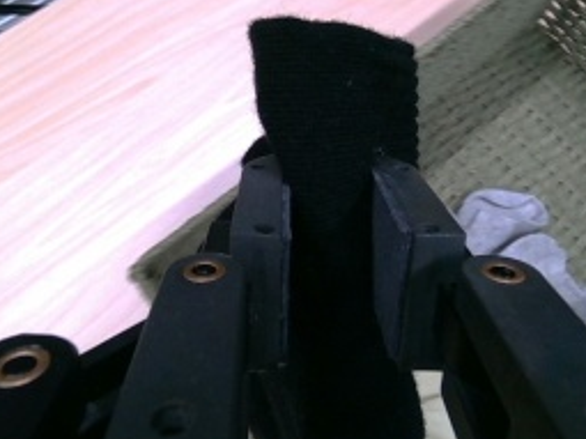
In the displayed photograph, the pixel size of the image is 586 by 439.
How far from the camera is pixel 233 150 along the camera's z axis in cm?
39.2

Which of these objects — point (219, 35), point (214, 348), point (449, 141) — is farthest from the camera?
point (219, 35)

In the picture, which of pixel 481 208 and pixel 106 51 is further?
pixel 106 51

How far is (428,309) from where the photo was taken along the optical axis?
8.7cm

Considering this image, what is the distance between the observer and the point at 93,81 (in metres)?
0.403

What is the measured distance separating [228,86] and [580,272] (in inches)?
12.07

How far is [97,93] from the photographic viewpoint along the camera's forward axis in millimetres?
401

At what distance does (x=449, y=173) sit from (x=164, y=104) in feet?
0.765

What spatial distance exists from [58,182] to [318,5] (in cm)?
26.3

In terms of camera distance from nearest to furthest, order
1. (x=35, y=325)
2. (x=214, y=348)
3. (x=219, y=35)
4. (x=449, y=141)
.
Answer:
(x=214, y=348) → (x=35, y=325) → (x=449, y=141) → (x=219, y=35)

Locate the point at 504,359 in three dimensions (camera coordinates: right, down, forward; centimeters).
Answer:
(2.6, 1.7, 6.2)

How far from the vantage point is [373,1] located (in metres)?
0.435

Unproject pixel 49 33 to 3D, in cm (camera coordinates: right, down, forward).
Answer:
(-20.7, -15.8, 41.4)

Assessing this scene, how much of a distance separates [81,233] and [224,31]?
8.03 inches

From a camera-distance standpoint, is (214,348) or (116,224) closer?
(214,348)

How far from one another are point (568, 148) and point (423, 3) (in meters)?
0.176

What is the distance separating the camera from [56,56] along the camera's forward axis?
1.339ft

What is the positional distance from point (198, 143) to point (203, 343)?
345 mm

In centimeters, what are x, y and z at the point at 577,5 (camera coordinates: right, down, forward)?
(22.3, -16.7, 38.1)

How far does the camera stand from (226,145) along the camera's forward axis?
1.288ft

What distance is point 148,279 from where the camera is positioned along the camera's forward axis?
0.245m

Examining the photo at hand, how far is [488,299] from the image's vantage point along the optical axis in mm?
70

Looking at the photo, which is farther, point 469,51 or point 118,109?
point 118,109
